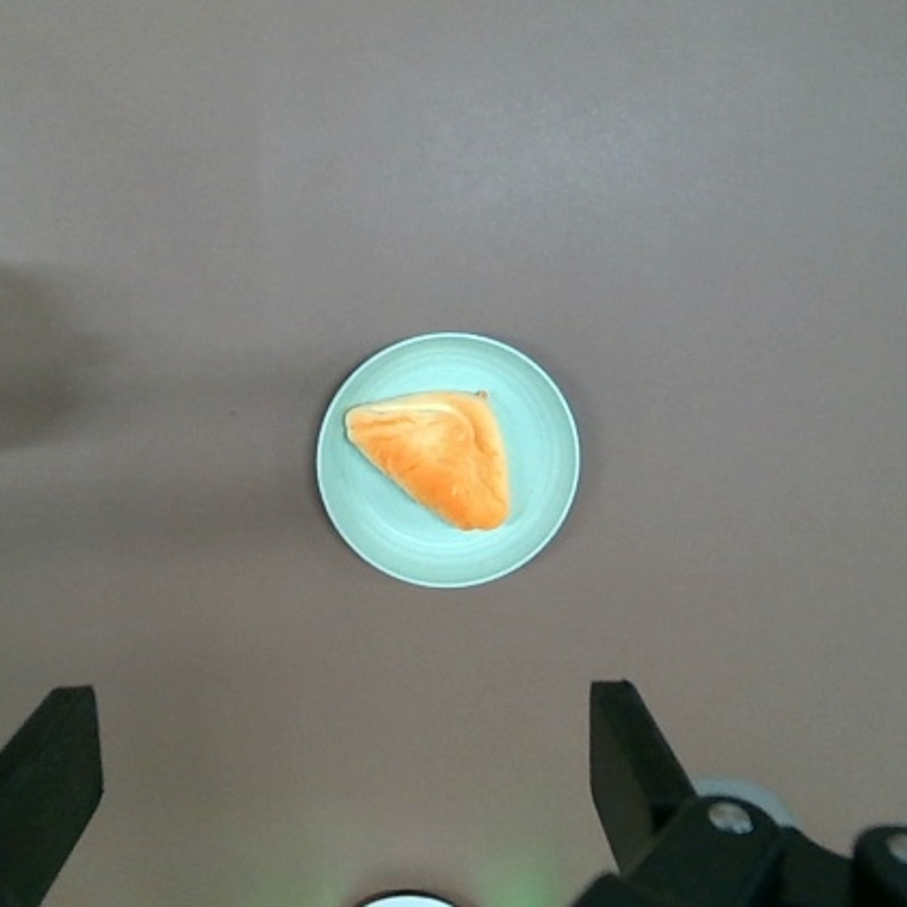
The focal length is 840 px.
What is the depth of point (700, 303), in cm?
63.8
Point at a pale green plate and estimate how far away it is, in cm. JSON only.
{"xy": [402, 538], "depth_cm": 65.4}
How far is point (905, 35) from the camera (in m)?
0.61
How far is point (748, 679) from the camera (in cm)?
69.1
